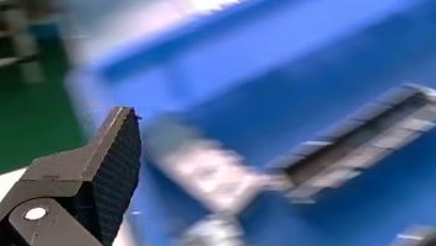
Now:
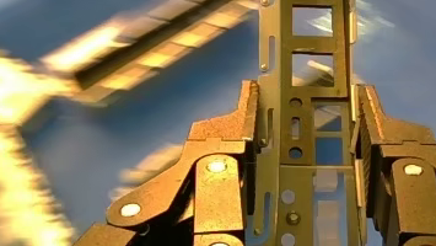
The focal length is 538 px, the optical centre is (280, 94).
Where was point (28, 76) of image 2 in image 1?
[241, 168]
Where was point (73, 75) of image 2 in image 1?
[282, 170]
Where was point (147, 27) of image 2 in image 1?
[347, 128]
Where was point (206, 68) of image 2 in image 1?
[401, 168]
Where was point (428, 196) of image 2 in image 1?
on the gripper
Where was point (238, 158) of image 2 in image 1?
on the gripper
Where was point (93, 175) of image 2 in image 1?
out of view
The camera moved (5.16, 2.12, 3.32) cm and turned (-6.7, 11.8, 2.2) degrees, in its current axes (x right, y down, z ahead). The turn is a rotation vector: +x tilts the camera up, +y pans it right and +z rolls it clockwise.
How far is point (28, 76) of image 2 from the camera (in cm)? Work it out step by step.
Match in image 1: (241, 168)
Lens distortion: small
Without the rotation = (241, 168) rotated by (6.7, -11.8, -2.2) degrees = (129, 110)
Shift in x = 129 - 28 = 101 px
Pixels from centre = 129 - 280 = -151 px
Depth = (focal length * move right - pixels from centre * move ahead) / shift = (538 * 5.16 - (-151) * 3.32) / 101 = (2776.08 - (-501.32)) / 101 = 3277.4 / 101 = 32.4 cm
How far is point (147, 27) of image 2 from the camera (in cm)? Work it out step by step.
Match in image 1: (347, 128)
Lens distortion: small
Without the rotation = (347, 128) rotated by (6.7, -11.8, -2.2) degrees = (236, 64)
Shift in x = 236 - 147 = 89 px
Pixels from centre = 236 - 280 = -44 px
Depth = (focal length * move right - pixels from centre * move ahead) / shift = (538 * 5.16 - (-44) * 3.32) / 89 = (2776.08 - (-146.08)) / 89 = 2922.16 / 89 = 32.8 cm
